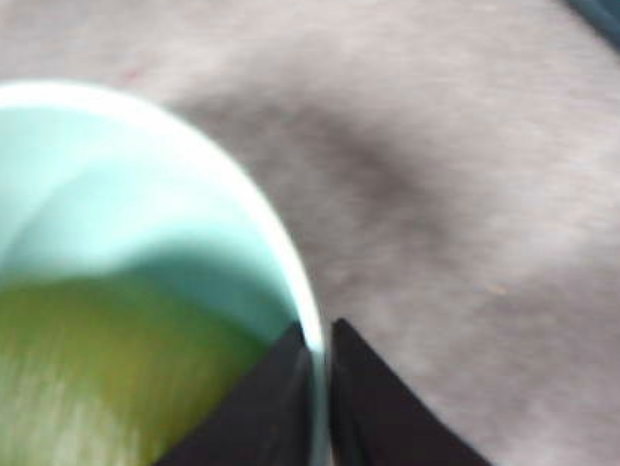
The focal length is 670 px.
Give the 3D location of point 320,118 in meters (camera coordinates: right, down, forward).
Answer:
(0.003, -0.029, 0.169)

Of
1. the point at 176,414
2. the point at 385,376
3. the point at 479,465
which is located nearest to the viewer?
the point at 479,465

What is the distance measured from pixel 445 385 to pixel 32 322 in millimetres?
92

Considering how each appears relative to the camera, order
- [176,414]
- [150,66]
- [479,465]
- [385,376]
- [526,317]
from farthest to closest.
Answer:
[150,66], [526,317], [176,414], [385,376], [479,465]

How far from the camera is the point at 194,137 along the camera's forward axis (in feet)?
0.377

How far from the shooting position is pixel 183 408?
12.3 centimetres

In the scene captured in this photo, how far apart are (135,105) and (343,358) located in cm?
5.7

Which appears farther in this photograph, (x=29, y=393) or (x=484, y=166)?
(x=484, y=166)

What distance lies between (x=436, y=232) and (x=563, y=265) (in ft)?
0.096

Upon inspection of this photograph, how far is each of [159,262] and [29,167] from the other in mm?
35

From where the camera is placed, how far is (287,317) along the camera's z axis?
14.6 centimetres

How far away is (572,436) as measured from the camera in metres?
0.154

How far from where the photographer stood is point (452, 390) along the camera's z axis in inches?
6.35

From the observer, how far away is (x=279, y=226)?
0.109 m

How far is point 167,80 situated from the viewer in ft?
0.596

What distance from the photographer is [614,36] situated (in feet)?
0.474

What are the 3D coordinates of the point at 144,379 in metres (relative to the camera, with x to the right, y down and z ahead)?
(-0.030, 0.026, 0.125)

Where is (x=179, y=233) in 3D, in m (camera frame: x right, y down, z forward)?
(-0.029, 0.000, 0.153)

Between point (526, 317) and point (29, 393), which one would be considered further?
point (526, 317)

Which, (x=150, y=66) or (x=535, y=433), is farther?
(x=150, y=66)

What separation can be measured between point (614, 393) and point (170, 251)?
103 mm

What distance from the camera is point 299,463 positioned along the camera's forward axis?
0.352 ft

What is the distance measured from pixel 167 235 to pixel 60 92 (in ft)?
0.139
